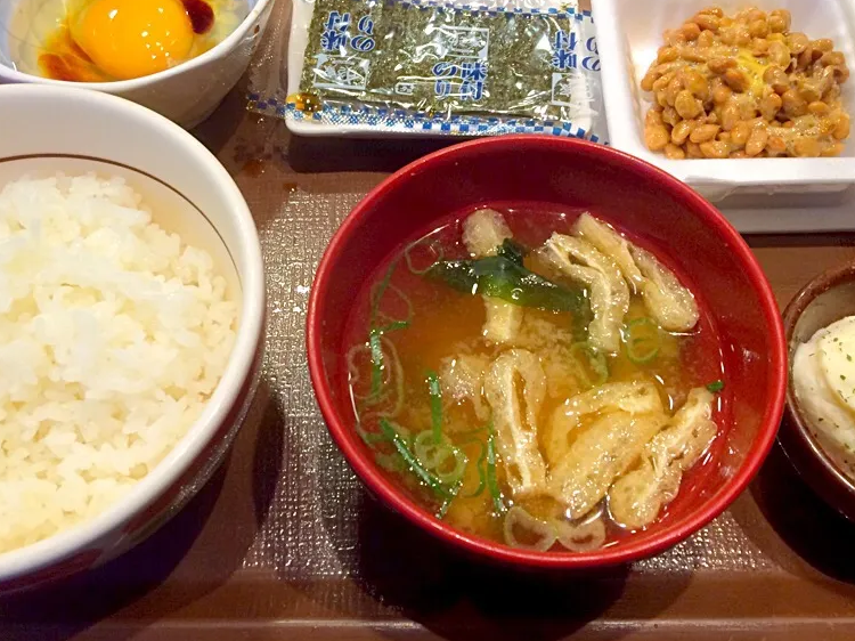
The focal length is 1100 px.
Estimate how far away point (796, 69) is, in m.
0.324
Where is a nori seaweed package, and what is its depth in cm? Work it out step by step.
Location: (431, 56)
Edges: (260, 56), (595, 63)
Span in pixels = √((595 - 260)² + (63 - 56)²) = 335 px
Physical span ≈ 10.1 cm
Depth = focal length · physical span / span in pixels = 1100 · 10.1 / 335 = 33.2 cm
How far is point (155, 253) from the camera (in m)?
0.254
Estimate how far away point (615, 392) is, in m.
0.254
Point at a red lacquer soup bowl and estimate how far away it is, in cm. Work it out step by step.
Location: (632, 214)
Edges: (341, 228), (782, 389)
Span in pixels = √((782 - 341)² + (389 - 228)²) = 469 px
Physical span ≈ 10.8 cm
Depth = focal length · physical span / span in pixels = 1100 · 10.8 / 469 = 25.3 cm
